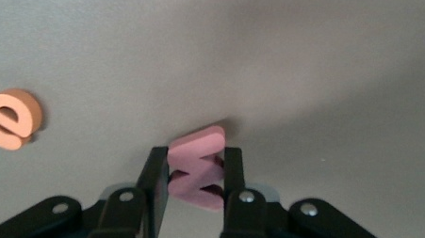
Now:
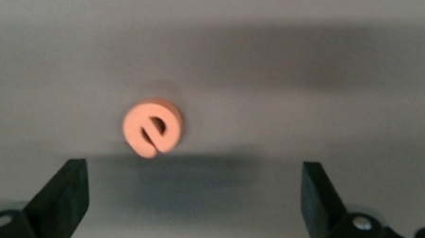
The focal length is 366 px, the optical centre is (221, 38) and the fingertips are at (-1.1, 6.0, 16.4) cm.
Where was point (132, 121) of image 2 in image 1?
out of view
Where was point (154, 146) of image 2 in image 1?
[15, 134]
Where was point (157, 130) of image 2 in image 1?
[10, 119]
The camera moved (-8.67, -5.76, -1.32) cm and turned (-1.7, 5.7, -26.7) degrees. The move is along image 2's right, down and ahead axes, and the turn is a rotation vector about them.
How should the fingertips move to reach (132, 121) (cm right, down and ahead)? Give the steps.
Match in image 1: out of view, so can't triangulate
Estimated depth: about 16.3 cm
Right of the camera = (x - centre x) * depth / focal length = (132 - 221) * 16.3 / 366 = -4.0 cm
Down from the camera = (y - centre y) * depth / focal length = (121 - 38) * 16.3 / 366 = 3.7 cm
From the fingertips = (right, down, depth) - fingertips = (-4.0, 3.7, 16.3) - (-1.1, 6.0, 16.4) = (-2.9, -2.3, -0.1) cm
Between the fingers? no
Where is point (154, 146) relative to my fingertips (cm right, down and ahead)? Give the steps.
Match in image 1: (15, 134)
Lens distortion: small
Corrected for the turn = (15, 134) rotated by (1.7, -5.7, 26.7) degrees = (-55, 11)
Shift in x = -55 - 154 = -209 px
Pixels from centre = -55 - 221 = -276 px
Depth = (focal length * move right - pixels from centre * move ahead) / shift = (366 * (-8.67) - (-276) * (-1.32)) / (-209) = (-3173.22 - 364.32) / (-209) = -3537.54 / (-209) = 16.9 cm
Right of the camera = (x - centre x) * depth / focal length = (154 - 221) * 16.9 / 366 = -3.1 cm
Down from the camera = (y - centre y) * depth / focal length = (146 - 38) * 16.9 / 366 = 5.0 cm
From the fingertips = (right, down, depth) - fingertips = (-3.1, 5.0, 16.9) - (-1.1, 6.0, 16.4) = (-2.0, -1.0, 0.5) cm
Between the fingers? maybe
